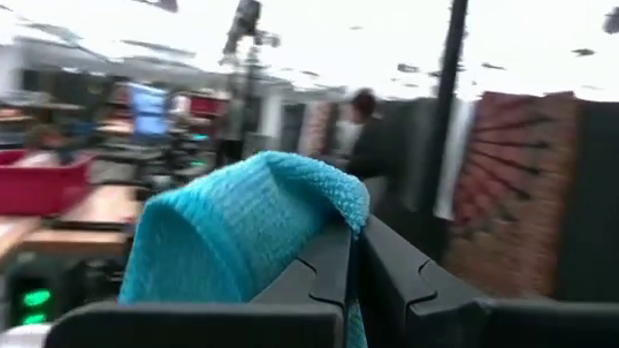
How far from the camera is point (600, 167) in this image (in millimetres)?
1863

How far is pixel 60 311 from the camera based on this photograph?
1.93 metres

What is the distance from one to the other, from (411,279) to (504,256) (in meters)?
2.63

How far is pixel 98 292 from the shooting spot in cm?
199.8

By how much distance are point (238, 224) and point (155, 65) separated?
534.1 cm

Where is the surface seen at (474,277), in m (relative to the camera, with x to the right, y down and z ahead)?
(1.146, 0.715, 2.556)

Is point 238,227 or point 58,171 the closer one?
point 238,227

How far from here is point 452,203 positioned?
289.4 centimetres

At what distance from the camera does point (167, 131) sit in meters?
3.06

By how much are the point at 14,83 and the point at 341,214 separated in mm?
5762

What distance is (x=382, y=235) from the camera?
0.09m

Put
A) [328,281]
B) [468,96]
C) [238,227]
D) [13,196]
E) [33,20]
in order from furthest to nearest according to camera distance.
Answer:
1. [33,20]
2. [468,96]
3. [13,196]
4. [238,227]
5. [328,281]

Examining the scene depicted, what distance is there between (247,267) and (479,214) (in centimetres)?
280.5

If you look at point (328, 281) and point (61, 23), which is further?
point (61, 23)

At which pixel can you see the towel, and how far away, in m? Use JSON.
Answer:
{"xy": [236, 233], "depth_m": 0.088}

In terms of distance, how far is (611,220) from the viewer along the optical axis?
5.818 ft

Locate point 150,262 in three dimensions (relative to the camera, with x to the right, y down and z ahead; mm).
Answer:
(-40, 22, 95)

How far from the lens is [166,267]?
0.311 feet
